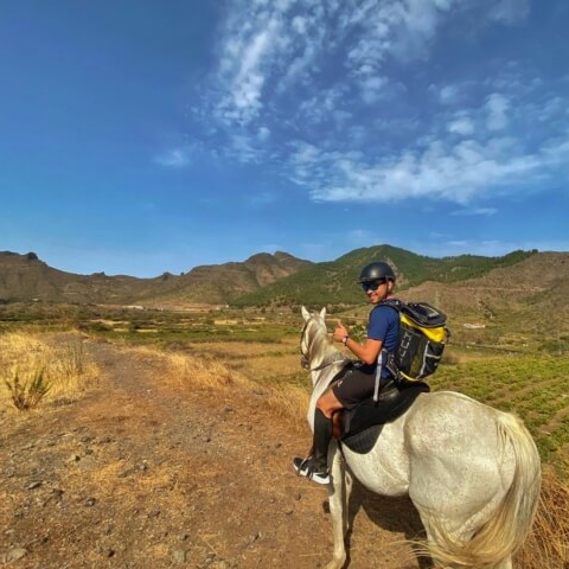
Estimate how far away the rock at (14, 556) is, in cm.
332.0
